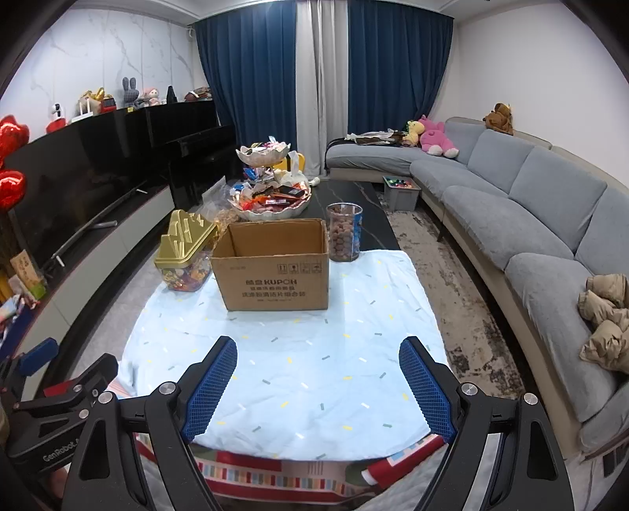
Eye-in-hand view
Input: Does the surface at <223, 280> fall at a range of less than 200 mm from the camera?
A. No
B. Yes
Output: A.
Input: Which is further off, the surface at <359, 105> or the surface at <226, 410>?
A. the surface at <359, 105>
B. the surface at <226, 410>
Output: A.
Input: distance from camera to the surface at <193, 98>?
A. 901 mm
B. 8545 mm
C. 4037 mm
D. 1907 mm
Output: D.
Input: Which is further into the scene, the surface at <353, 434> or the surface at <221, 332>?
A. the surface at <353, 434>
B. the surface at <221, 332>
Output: B.
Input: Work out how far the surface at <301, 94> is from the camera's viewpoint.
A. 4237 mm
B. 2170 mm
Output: B.
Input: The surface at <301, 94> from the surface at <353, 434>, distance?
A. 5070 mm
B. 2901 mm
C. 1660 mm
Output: B.
